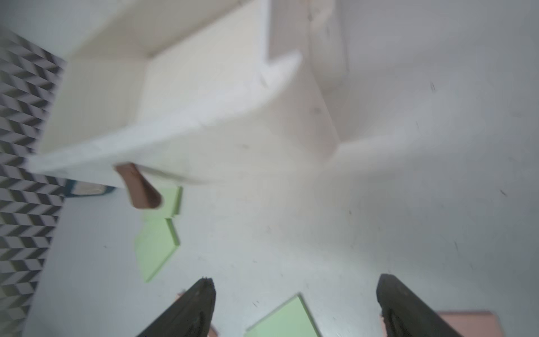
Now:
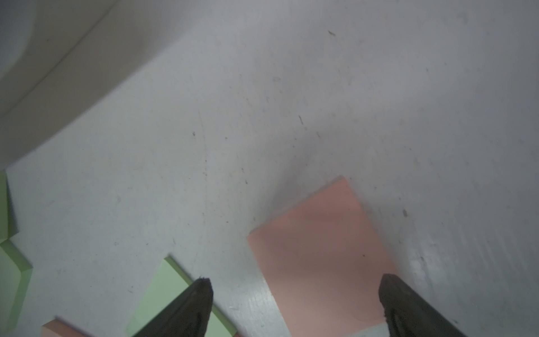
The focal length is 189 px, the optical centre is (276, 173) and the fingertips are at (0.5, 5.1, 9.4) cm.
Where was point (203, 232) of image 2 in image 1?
[337, 291]
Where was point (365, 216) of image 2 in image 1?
out of view
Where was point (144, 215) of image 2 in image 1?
[286, 251]
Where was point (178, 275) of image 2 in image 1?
[305, 314]
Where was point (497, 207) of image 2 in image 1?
out of view
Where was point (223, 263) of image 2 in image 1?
[349, 326]
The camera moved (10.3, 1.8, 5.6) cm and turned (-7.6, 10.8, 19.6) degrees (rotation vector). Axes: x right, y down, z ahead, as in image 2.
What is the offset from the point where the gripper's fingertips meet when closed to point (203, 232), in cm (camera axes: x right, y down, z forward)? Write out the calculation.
In image 1: (337, 291)
Lens distortion: small
Without the rotation = (337, 291) rotated by (7.6, -10.8, -19.6) degrees = (325, 236)
Parallax in x = 325 - 203 = 122 px
Pixels from centre = 325 - 276 = 49 px
Depth = (focal length · move right - pixels from centre · move ahead) / parallax = (189 · 10.3 - 49 · 5.6) / 122 = (1946.7 - 274.4) / 122 = 1672.3 / 122 = 13.7 cm
Right of the camera ≈ -5.3 cm
Down from the camera ≈ 4.0 cm
Offset = (right, down, depth) - fingertips = (-5.3, 4.0, 13.7) - (0.5, 5.1, 9.4) = (-5.8, -1.1, 4.3) cm
Is that point where the fingertips would close? no
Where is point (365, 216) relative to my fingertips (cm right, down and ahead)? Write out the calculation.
In image 1: out of view, so can't triangulate
Estimated depth ≈ 11.0 cm
Right of the camera ≈ 5.2 cm
Down from the camera ≈ 2.3 cm
Offset = (right, down, depth) - fingertips = (5.2, 2.3, 11.0) - (0.5, 5.1, 9.4) = (4.7, -2.8, 1.6) cm
Is that point where the fingertips would close? no
